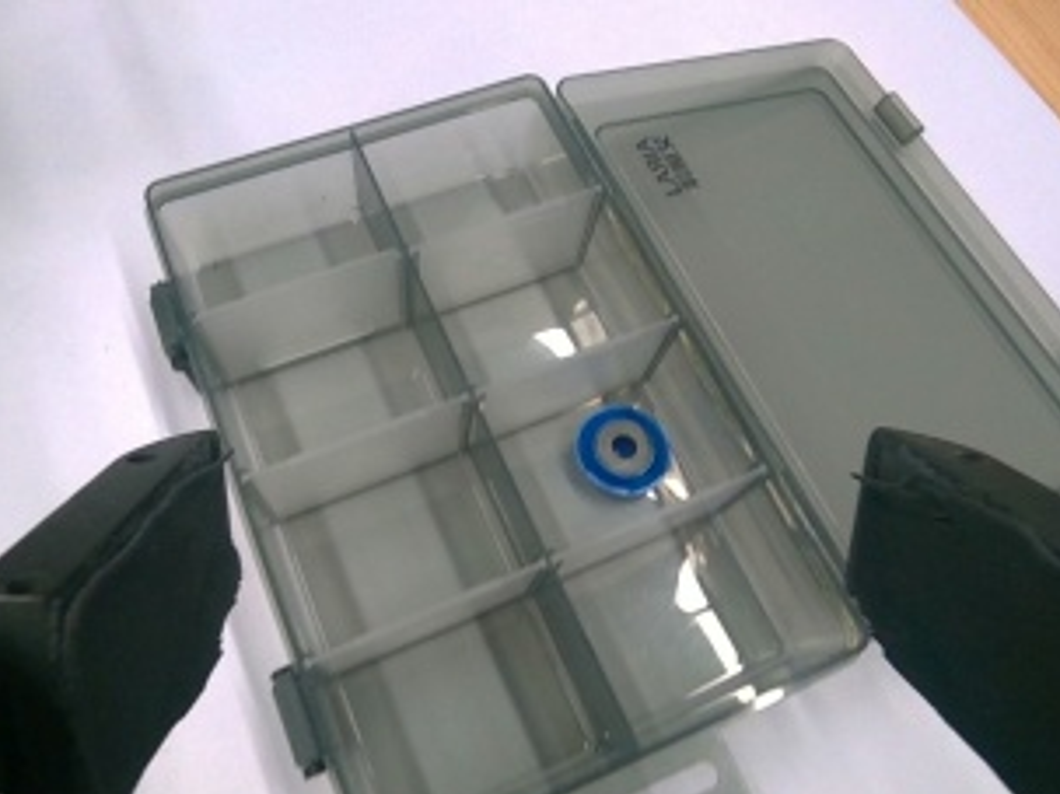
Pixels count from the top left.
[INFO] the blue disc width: 0.029 m
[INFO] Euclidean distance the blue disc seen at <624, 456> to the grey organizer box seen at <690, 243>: 0.085 m
